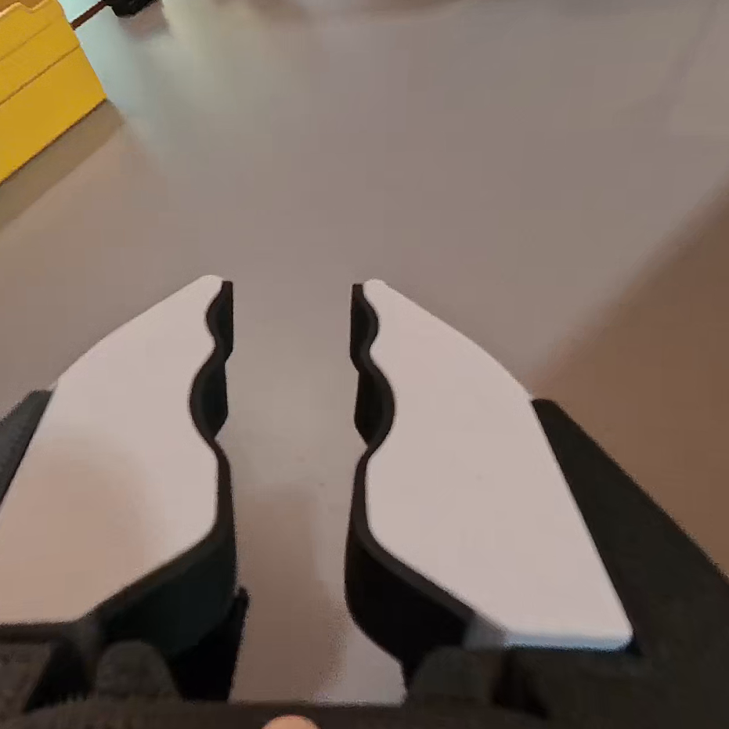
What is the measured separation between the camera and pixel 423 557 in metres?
0.074

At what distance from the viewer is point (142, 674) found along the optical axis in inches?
2.33

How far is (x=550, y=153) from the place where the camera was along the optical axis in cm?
28.6

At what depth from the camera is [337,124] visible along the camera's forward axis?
0.368 m

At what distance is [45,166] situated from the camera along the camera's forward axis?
486 millimetres
